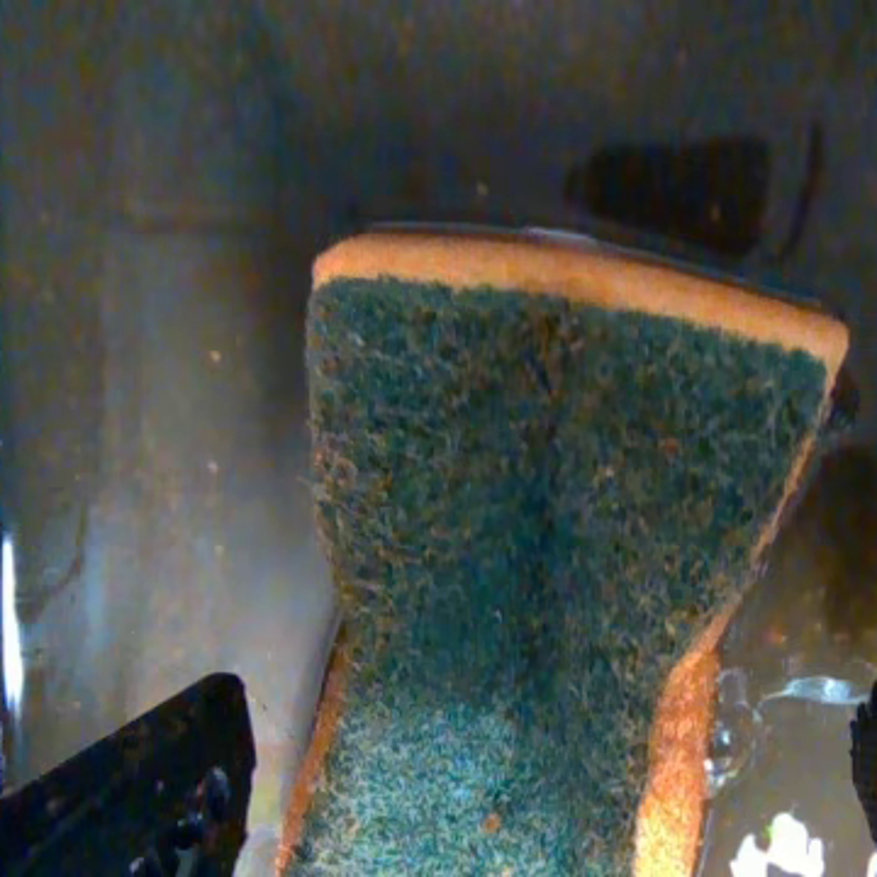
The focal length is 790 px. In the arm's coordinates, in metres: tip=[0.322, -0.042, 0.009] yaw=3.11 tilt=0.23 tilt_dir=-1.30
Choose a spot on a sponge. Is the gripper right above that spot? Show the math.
Sponge: pixel (549, 488)
Going straight down, the gripper lands at: (546, 720)
Error right in the image ≈ 0.001 m
Error up in the image ≈ 0.033 m
Image right, in the arm's axes = (cos(yaw), sin(yaw)) = (cos(3.11), sin(3.11)) = (-1.000, 0.032)
Image up, in the arm's axes = (-sin(yaw), cos(yaw)) = (-0.032, -1.000)
Move = error right × image right + error up × image up = 0.001 × (-1.000, 0.032) + 0.033 × (-0.032, -1.000) = (-0.002, -0.033) m
Target = tip + move = (0.322, -0.042) + (-0.002, -0.033) = (0.320, -0.075) m
Distance to move = √((-0.002)² + (-0.033)²) = 0.033 m
Lined up (within 0.02 m)? 0.033 ≥ 0.02, so no
